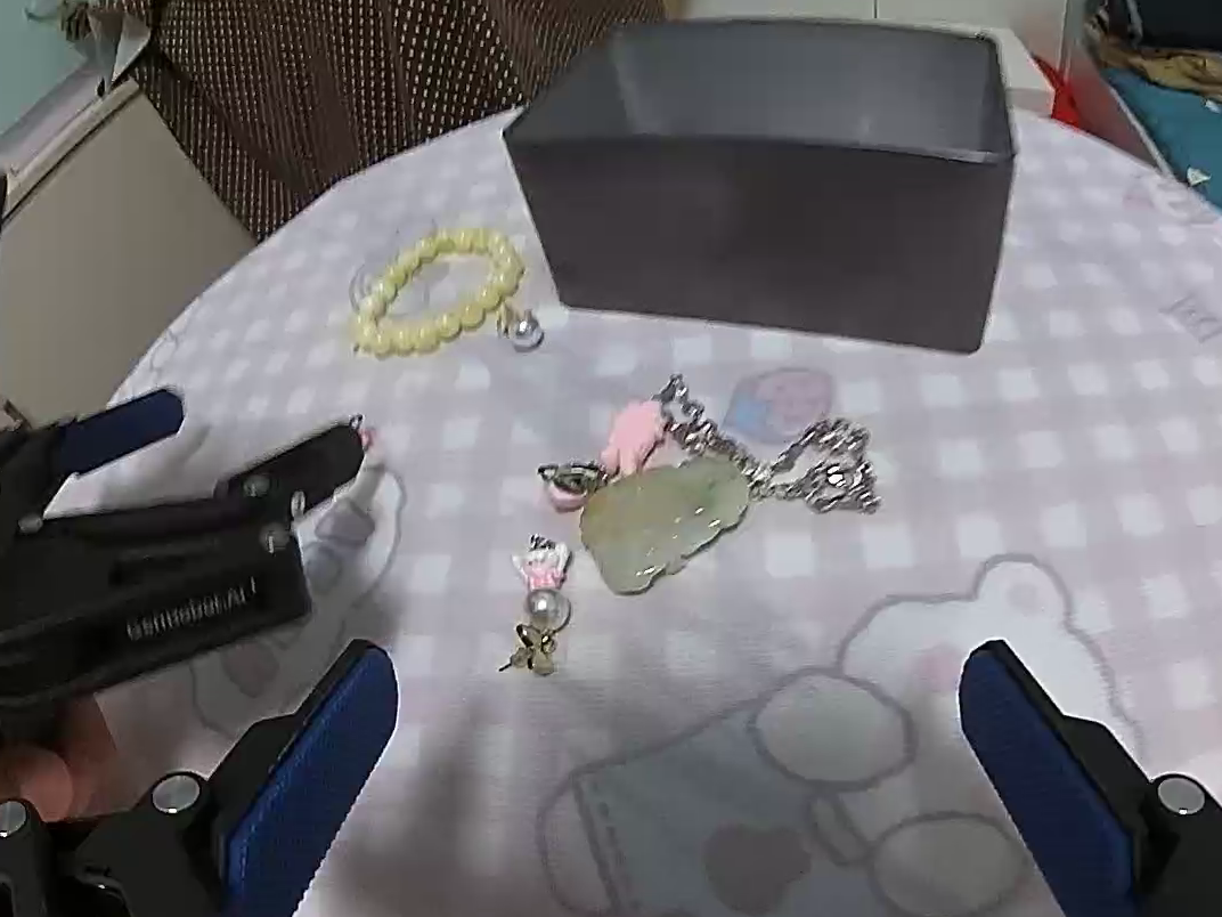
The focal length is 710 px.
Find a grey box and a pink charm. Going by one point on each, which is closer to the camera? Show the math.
Grey box: at (756, 173), depth ≈ 17.1 cm
Pink charm: at (635, 431), depth ≈ 19.6 cm
Depths: 17.1 < 19.6
Closer: grey box
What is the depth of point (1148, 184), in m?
0.24
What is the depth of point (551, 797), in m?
0.14
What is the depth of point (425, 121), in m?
0.60
